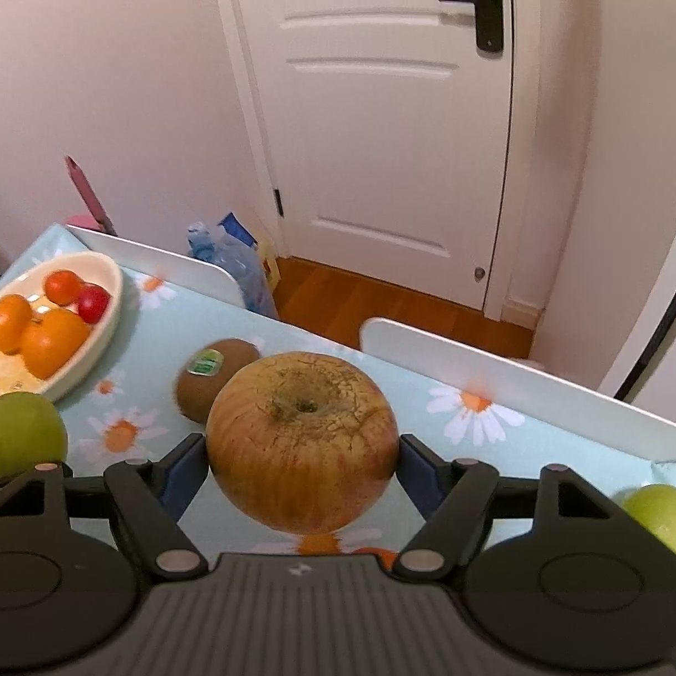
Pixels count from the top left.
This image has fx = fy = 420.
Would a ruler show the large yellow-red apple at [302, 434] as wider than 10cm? Nope.
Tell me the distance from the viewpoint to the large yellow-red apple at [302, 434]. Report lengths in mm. 115mm.
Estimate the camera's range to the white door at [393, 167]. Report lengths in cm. 110.8cm.
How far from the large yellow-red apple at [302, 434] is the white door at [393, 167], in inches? 45.6in.
